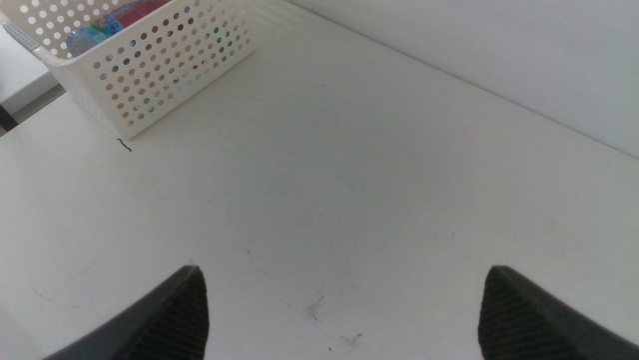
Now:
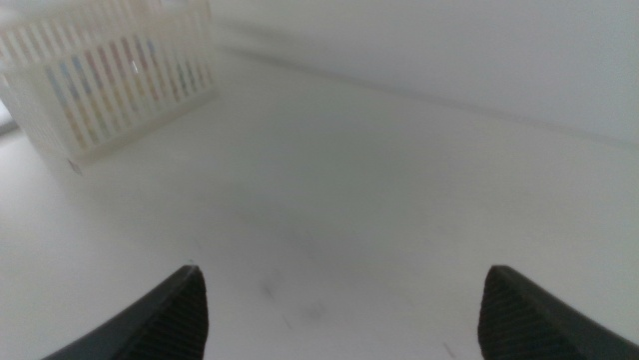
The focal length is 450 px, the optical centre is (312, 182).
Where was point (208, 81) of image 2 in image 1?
[244, 39]
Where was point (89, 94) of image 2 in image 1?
[132, 75]
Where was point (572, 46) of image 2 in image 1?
[628, 69]
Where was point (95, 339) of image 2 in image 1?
on the gripper
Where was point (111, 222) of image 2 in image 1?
[164, 213]
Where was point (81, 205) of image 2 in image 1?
[135, 190]
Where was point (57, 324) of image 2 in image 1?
hidden
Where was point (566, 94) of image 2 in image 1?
[611, 109]
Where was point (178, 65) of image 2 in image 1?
[215, 30]
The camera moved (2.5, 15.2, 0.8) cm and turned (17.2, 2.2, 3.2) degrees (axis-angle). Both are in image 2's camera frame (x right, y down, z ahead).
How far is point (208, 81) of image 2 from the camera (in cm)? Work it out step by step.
Match in image 1: (244, 39)
Lens distortion: small
Without the rotation = (244, 39) rotated by (-17.2, -2.2, -3.2) degrees = (226, 182)
Shift in y = 182 - 81 = 101 px
Pixels from centre = 182 - 182 = 0 px
Depth = (focal length * move down - pixels from centre * move ahead) / shift = (450 * 15.2 - 0 * 0.8) / 101 = (6840 - 0) / 101 = 6840 / 101 = 67.7 cm
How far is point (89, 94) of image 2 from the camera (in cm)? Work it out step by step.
Match in image 1: (132, 75)
Lens distortion: small
Without the rotation = (132, 75) rotated by (-17.2, -2.2, -3.2) degrees = (114, 222)
Shift in y = 222 - 94 = 128 px
Pixels from centre = 222 - 182 = 40 px
Depth = (focal length * move down - pixels from centre * move ahead) / shift = (450 * 15.2 - 40 * 0.8) / 128 = (6840 - 32) / 128 = 6808 / 128 = 53.2 cm
